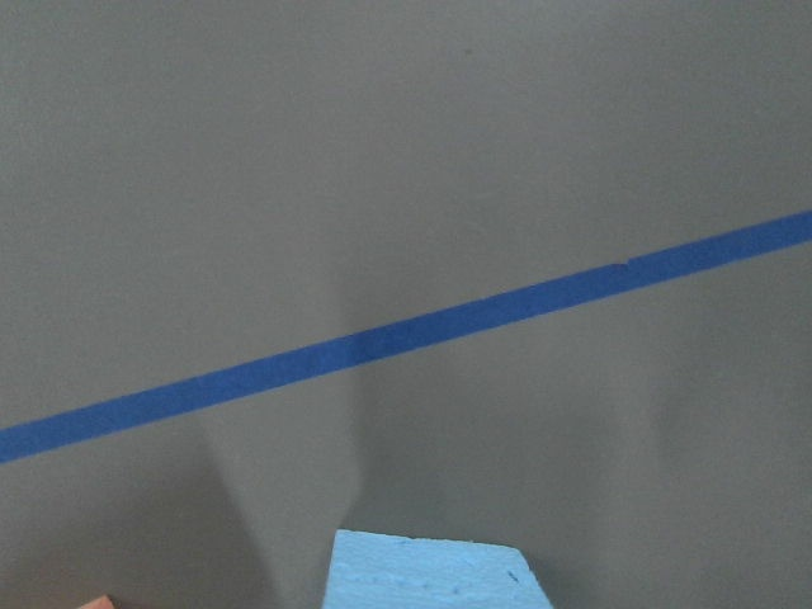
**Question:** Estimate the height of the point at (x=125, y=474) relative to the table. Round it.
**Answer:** 0 inches.

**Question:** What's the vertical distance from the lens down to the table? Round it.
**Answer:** 7 inches.

